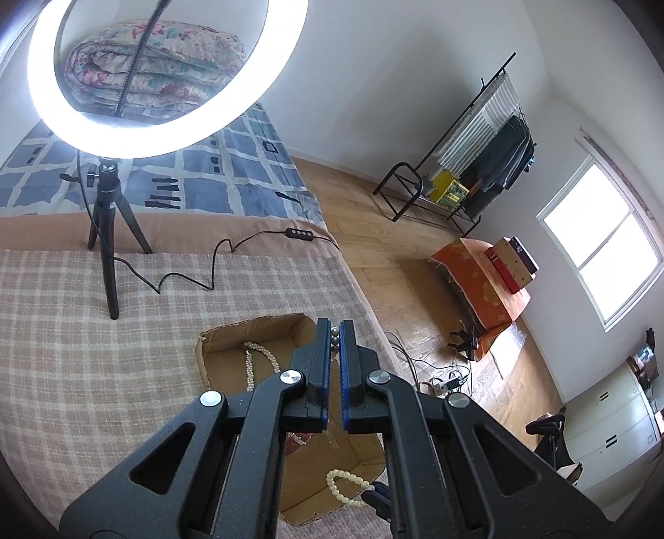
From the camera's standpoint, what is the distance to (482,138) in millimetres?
1644

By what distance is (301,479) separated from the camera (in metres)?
0.244

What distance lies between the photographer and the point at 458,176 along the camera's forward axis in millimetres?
2129

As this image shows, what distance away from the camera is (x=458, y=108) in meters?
1.813

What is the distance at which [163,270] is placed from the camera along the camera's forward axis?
0.342 metres

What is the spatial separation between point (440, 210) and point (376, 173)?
42.24 inches

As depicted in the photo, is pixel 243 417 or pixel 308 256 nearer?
pixel 243 417

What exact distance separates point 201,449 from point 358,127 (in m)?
1.955

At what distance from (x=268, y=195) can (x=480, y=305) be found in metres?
1.441

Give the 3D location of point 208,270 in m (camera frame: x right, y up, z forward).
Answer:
(-0.209, -0.014, 0.396)

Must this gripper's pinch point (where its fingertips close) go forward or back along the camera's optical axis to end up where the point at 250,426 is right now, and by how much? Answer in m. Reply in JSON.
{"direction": "back", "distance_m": 0.078}

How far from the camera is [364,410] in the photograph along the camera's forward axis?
0.218ft

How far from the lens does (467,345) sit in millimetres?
1189

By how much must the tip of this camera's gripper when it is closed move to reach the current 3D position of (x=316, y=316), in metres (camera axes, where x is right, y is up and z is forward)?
(-0.029, -0.066, 0.329)

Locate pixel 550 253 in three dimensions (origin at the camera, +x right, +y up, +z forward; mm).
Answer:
(2635, 97, 2265)

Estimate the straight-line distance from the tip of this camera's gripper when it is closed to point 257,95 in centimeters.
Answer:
20.1

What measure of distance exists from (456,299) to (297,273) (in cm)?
147.7

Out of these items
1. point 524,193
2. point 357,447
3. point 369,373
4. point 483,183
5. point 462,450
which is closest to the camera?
point 462,450

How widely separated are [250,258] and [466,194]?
7.340 ft

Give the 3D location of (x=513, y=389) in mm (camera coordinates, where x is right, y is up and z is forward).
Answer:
(1314, -935, 1345)

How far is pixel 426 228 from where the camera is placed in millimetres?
2234

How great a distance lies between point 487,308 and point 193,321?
161.0 centimetres

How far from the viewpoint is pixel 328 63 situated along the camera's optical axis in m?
1.196

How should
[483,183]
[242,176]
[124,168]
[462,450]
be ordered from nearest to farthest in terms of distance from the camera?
[462,450] < [124,168] < [242,176] < [483,183]

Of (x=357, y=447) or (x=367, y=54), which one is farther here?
(x=367, y=54)

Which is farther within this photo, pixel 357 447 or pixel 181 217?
pixel 181 217

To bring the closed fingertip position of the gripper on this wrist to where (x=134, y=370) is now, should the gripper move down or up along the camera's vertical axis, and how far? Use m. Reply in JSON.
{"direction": "down", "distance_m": 0.103}
